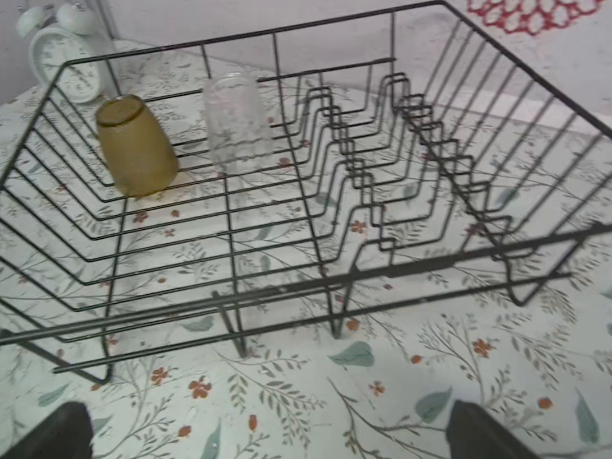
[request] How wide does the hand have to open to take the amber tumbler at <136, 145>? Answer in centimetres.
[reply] It measures about 6.6 cm.
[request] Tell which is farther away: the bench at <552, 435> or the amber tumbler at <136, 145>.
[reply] The amber tumbler sits farther back.
